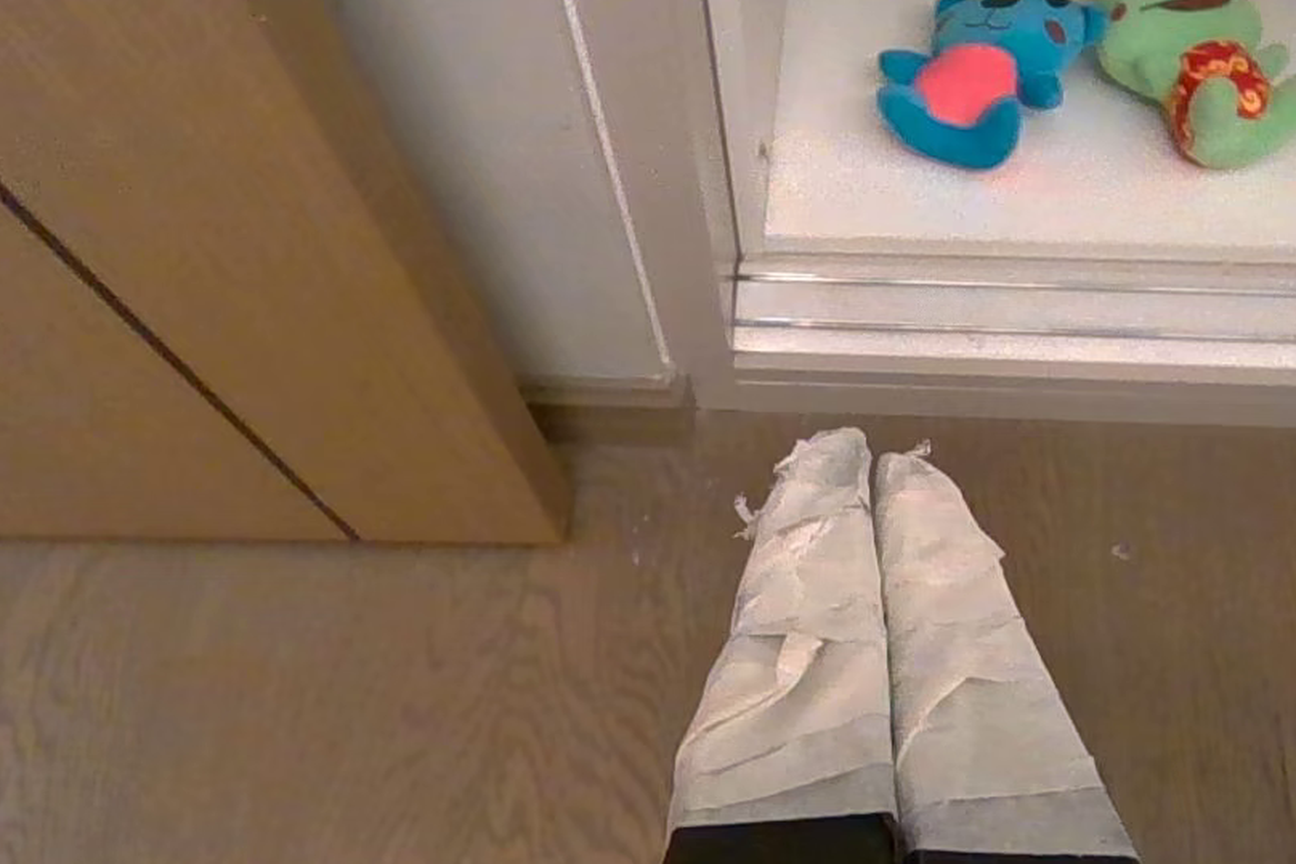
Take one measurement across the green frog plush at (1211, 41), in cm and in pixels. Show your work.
Physical span ≈ 10.6 cm
Edge pixels: (1152, 98), (1252, 3)
Span in pixels = √((1252 - 1152)² + (98 - 3)²) = 138 px
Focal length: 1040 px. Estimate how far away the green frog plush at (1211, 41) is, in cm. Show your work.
Distance = focal length × physical span / span in pixels = 1040 × 10.6 / 138 = 79.9 cm
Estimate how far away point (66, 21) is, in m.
0.363
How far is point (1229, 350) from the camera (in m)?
0.774
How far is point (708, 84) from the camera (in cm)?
64.3
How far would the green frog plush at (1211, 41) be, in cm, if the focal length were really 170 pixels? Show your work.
Distance = focal length × physical span / span in pixels = 170 × 10.6 / 138 = 13.1 cm
